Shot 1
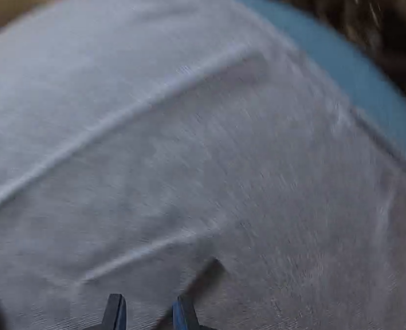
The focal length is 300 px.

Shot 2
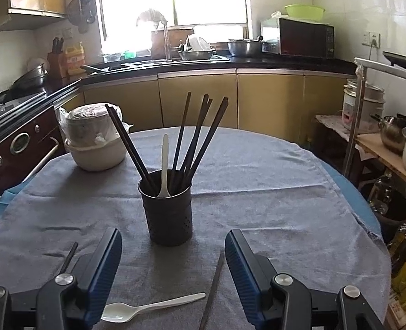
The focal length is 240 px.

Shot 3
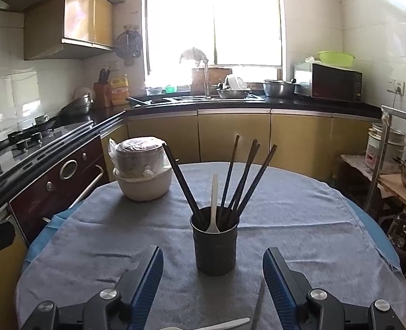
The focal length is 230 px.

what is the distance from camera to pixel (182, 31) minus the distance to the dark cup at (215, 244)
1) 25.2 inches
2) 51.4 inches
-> 2
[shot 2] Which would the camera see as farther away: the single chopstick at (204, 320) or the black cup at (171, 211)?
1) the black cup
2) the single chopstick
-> 1
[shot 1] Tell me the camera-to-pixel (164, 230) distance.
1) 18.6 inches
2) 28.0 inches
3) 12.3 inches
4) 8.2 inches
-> 4
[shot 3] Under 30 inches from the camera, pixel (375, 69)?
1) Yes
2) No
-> 2
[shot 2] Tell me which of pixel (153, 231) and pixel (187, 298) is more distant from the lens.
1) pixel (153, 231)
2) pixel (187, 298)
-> 1
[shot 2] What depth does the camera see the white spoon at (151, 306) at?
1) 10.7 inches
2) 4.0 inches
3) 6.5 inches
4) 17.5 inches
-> 1
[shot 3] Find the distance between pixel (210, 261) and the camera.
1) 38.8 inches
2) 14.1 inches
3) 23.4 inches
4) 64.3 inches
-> 2
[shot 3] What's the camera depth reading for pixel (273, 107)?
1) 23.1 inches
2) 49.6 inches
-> 2
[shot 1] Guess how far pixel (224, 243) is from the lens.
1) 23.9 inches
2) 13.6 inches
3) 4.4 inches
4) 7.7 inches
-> 4
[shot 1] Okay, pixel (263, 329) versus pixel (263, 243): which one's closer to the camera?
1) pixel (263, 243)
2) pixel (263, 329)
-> 2
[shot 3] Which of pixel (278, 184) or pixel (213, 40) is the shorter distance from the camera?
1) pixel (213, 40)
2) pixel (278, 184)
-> 2
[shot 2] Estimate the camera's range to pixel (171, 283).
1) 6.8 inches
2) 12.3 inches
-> 2
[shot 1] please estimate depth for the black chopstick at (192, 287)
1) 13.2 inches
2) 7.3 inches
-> 2
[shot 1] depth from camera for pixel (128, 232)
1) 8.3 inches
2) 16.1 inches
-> 1
